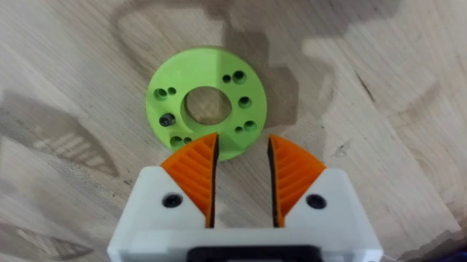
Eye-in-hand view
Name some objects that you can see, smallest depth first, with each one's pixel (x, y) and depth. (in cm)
- black screw: [316, 201]; 9.3 cm
- black screw: [171, 200]; 9.4 cm
- green plastic ring: [168, 117]; 18.8 cm
- black screw: [166, 119]; 19.1 cm

